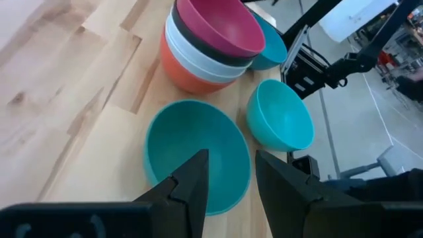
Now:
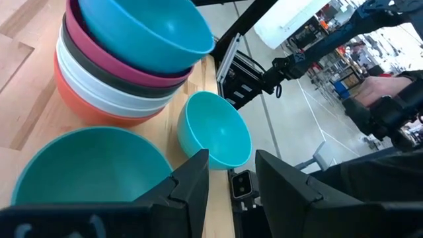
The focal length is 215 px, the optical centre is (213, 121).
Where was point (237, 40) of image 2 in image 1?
[304, 32]
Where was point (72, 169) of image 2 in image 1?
[170, 132]
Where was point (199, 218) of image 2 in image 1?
on the gripper
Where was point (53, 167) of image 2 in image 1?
[162, 127]
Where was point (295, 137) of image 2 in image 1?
[355, 140]
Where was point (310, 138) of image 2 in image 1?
[374, 143]
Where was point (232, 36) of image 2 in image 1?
[300, 28]
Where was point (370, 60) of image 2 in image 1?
out of view
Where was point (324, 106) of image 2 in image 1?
[396, 109]
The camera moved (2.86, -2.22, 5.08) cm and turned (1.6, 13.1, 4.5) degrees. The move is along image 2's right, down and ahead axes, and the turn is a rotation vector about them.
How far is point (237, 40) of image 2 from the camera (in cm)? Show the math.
In image 1: (304, 32)
Lens distortion: small
Corrected for the turn = (304, 32) rotated by (-1.6, -13.1, -4.5) degrees = (243, 40)
Shift in x = 243 - 237 = 6 px, too small to triangulate
Estimated depth ≈ 61.5 cm
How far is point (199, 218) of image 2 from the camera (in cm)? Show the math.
In image 1: it moves with the camera, so can't triangulate
Estimated depth ≈ 7.7 cm
